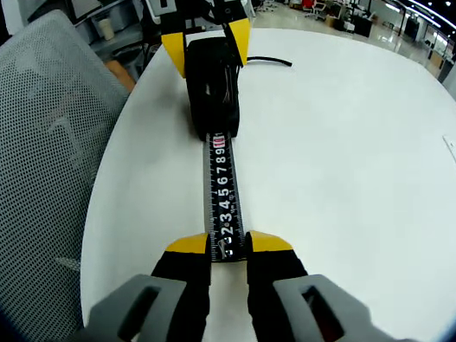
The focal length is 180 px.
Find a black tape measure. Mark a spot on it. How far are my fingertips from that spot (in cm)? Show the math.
Where the fingertips would meet: pixel (235, 230), depth ≈ 12.5 cm
Black tape measure: pixel (226, 232), depth ≈ 11.2 cm
Forward = object depth - fingertip depth = 11.2 - 12.5 = -1.3 cm
Right of the fingertips ≈ -0.7 cm
Down from the fingertips ≈ -0.5 cm
Straight-line distance = sqrt(forward^2 + right^2 + down^2) = sqrt((-1.3)^2 + (-0.7)^2 + (-0.5)^2) = 1.6 cm
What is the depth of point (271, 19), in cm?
308.1
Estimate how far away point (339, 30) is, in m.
2.96
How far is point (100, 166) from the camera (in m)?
0.17
